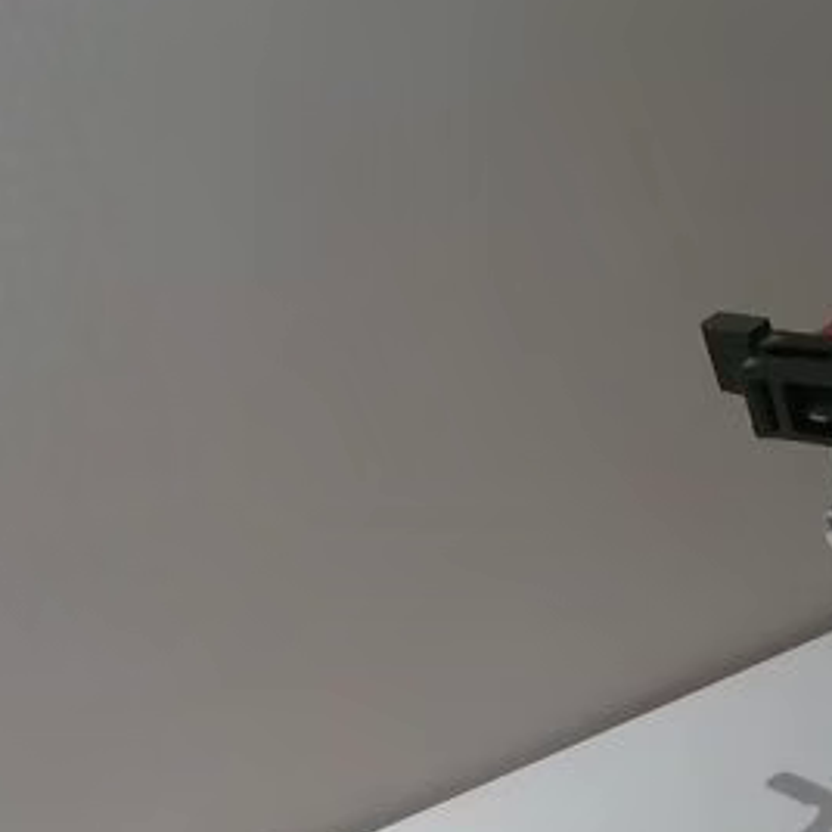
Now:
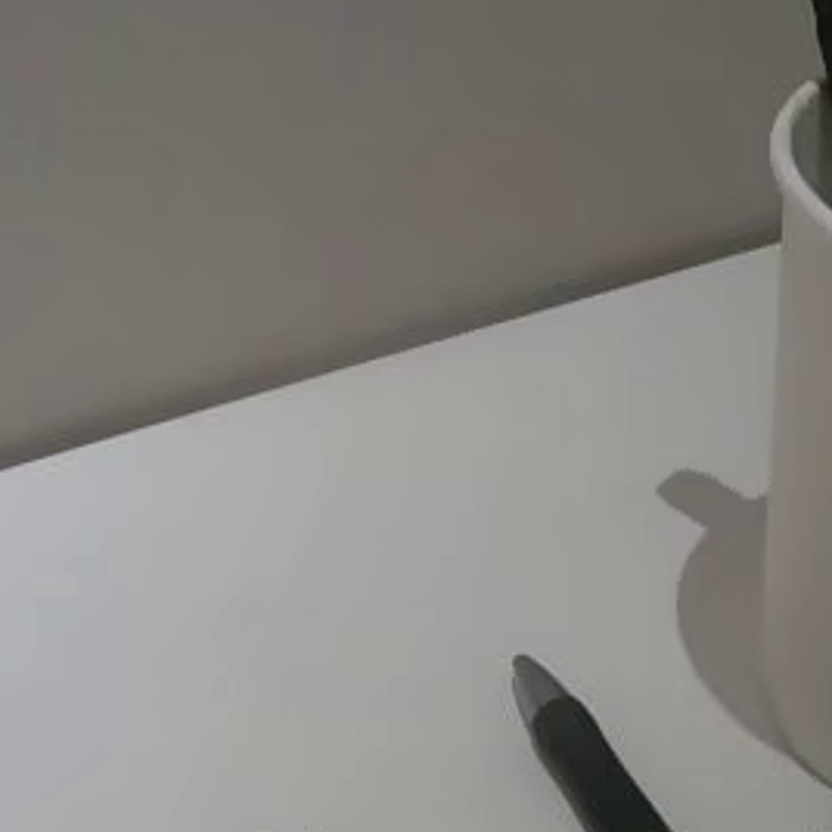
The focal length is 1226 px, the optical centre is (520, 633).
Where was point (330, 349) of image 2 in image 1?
[580, 722]
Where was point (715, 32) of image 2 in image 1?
[822, 461]
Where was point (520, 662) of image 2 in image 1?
out of view
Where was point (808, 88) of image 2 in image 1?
out of view
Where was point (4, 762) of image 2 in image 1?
out of view
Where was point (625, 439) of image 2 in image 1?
[806, 749]
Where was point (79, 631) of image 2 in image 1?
out of view
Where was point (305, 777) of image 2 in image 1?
out of view
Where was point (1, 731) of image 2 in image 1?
out of view
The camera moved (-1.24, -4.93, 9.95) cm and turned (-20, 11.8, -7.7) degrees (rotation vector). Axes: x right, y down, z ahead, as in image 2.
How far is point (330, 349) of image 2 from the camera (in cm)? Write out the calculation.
Same point in image 1: (580, 722)
Lens distortion: small
Corrected for the turn = (580, 722) rotated by (20, -11.8, 7.7) degrees = (338, 273)
Parallax in y = 273 - 349 = -76 px
Pixels from centre = 273 - 633 = -360 px
Depth = (focal length * move down - pixels from centre * move ahead) / parallax = (1226 * (-4.93) - (-360) * 9.95) / (-76) = (-6044.18 - (-3582)) / (-76) = -2462.18 / (-76) = 32.4 cm
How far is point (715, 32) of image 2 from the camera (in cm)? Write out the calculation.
Same point in image 1: (822, 461)
Lens distortion: small
Corrected for the turn = (822, 461) rotated by (20, -11.8, 7.7) degrees = (633, 26)
Parallax in x = 633 - 715 = -82 px
Pixels from centre = 633 - 520 = 113 px
Depth = (focal length * move right - pixels from centre * move ahead) / parallax = (1226 * (-1.24) - 113 * 9.95) / (-82) = (-1520.24 - 1124.35) / (-82) = -2644.59 / (-82) = 32.3 cm
